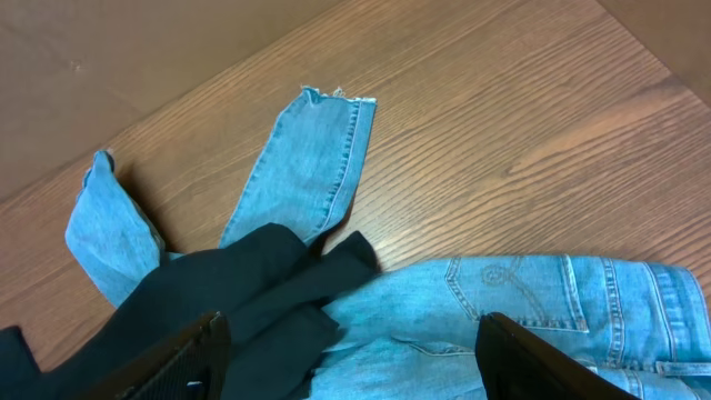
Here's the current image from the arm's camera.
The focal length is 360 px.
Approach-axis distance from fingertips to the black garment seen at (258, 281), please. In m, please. 0.262 m forward.
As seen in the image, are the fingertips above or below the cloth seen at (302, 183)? In the image, the fingertips are below the cloth seen at (302, 183).
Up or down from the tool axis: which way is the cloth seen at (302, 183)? In gripper coordinates, pointing straight at the cloth seen at (302, 183) requires the gripper to move down.
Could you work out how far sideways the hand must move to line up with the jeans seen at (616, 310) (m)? It's 0.283 m to the right.
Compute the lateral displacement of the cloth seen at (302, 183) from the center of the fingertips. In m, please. Around 0.072 m to the left.
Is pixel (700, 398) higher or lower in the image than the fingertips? Pixel (700, 398) is lower in the image.
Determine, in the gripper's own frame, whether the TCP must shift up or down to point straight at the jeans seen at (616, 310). In the tool frame, the vertical direction toward the jeans seen at (616, 310) is down.
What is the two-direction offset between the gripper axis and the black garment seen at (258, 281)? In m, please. Go 0.109 m to the left and 0.186 m down.
